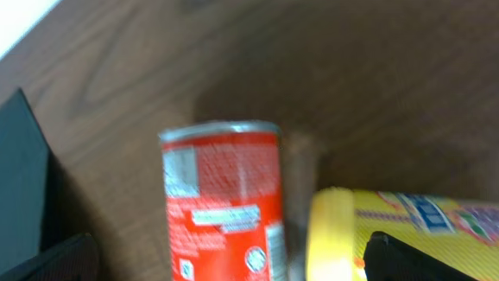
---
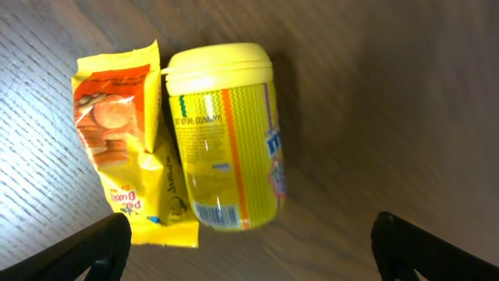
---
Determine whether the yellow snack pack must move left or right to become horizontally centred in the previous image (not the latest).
Left.
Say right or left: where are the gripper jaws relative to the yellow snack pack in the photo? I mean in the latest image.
Right.
